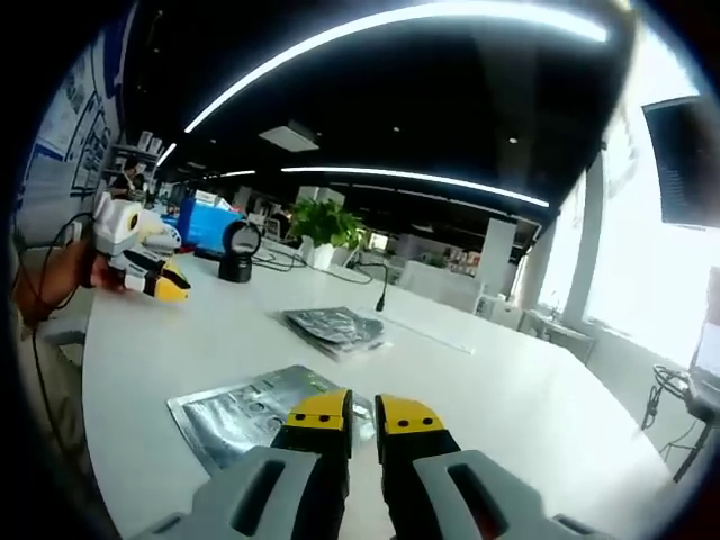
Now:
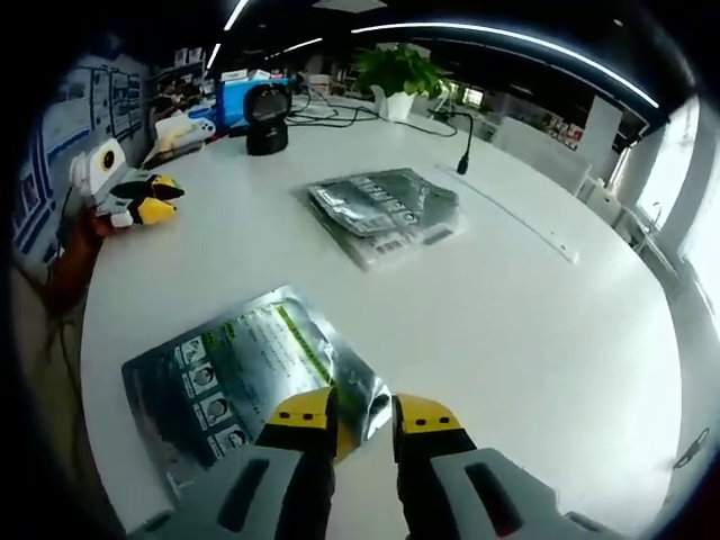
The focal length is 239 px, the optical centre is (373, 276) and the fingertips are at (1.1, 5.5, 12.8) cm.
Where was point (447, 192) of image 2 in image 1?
[374, 321]
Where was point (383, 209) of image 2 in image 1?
[338, 331]
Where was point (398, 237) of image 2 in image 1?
[353, 346]
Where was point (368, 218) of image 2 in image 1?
[331, 335]
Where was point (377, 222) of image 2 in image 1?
[337, 337]
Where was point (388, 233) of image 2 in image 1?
[346, 343]
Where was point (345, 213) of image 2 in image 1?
[317, 331]
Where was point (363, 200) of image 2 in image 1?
[325, 325]
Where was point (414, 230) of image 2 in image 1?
[361, 342]
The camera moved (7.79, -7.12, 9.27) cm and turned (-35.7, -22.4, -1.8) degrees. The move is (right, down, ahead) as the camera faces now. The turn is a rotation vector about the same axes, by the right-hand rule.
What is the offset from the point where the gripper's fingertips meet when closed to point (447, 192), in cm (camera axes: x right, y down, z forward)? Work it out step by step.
Match in image 1: (374, 321)
Lens distortion: too large to triangulate
Depth by eye ≈ 27.2 cm
Right of the camera ≈ 9.1 cm
Down from the camera ≈ -10.4 cm
Offset = (right, down, depth) - fingertips = (9.1, -10.4, 27.2) - (1.1, 5.5, 12.8) = (8.0, -15.9, 14.4) cm
Is that point where the fingertips would close? no
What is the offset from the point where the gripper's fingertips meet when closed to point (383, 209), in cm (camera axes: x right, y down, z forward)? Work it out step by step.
Match in image 1: (338, 331)
Lens distortion: small
With the camera's turn undone = (338, 331) rotated by (35.7, 22.4, 1.8) degrees = (438, 174)
Parallax in x = 438 - 383 = 55 px
Pixels from centre = 438 - 373 = 65 px
Depth = (focal length · move right - pixels from centre · move ahead) / parallax = (239 · 7.79 - 65 · 9.27) / 55 = (1861.81 - 602.55) / 55 = 1259.26 / 55 = 22.9 cm
Right of the camera ≈ 0.9 cm
Down from the camera ≈ -6.6 cm
Offset = (right, down, depth) - fingertips = (0.9, -6.6, 22.9) - (1.1, 5.5, 12.8) = (-0.2, -12.1, 10.1) cm
Is that point where the fingertips would close? no
